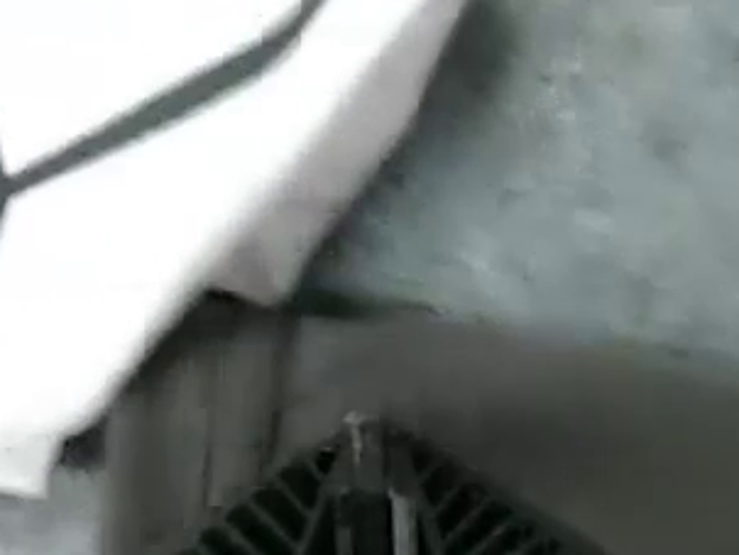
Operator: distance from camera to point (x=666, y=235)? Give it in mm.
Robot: Relative to the camera, point (x=666, y=235) sits at a depth of 129 mm.
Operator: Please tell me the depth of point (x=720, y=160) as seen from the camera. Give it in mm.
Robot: Point (x=720, y=160) appears at a camera distance of 128 mm.
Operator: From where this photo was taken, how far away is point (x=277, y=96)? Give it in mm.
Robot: The distance between the lens and point (x=277, y=96) is 117 mm.
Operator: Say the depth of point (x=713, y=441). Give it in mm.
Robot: From the lens, point (x=713, y=441) is about 124 mm away.
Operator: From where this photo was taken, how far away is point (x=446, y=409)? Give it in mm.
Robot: From the viewpoint of this photo, point (x=446, y=409) is 129 mm away.
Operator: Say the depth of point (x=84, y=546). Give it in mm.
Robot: Seen from the camera, point (x=84, y=546) lies at a depth of 140 mm.
